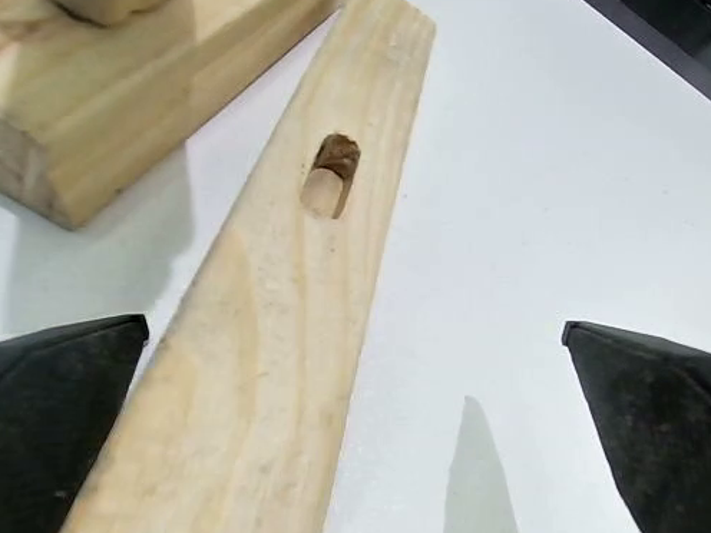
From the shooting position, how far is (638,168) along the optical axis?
0.750 ft

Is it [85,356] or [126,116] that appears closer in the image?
[85,356]

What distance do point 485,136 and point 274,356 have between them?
150 millimetres

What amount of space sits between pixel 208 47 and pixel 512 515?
0.147 m

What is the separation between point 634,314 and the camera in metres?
0.163

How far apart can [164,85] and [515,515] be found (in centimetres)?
13.9

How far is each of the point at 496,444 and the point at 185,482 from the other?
80mm

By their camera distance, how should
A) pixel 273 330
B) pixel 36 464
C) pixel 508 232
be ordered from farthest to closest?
1. pixel 508 232
2. pixel 273 330
3. pixel 36 464

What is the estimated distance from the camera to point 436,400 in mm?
112

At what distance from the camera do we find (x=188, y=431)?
0.229 ft

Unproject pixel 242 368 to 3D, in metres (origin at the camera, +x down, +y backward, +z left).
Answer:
(0.019, -0.078, 0.020)

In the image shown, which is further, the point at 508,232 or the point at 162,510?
the point at 508,232

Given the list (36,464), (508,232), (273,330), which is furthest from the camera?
(508,232)

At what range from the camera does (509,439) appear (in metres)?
0.114

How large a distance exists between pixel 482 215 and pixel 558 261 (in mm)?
34

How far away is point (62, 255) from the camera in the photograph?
0.099 meters

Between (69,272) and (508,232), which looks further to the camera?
(508,232)

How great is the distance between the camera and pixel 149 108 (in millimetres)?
113

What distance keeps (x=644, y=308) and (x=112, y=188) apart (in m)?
0.185

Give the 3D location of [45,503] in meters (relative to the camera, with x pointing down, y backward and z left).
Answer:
(0.035, -0.063, 0.046)

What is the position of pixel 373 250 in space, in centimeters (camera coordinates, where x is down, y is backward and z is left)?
(-0.4, -10.5, -0.4)

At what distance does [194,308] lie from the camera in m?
0.081

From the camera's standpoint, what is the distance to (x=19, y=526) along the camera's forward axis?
0.058 meters
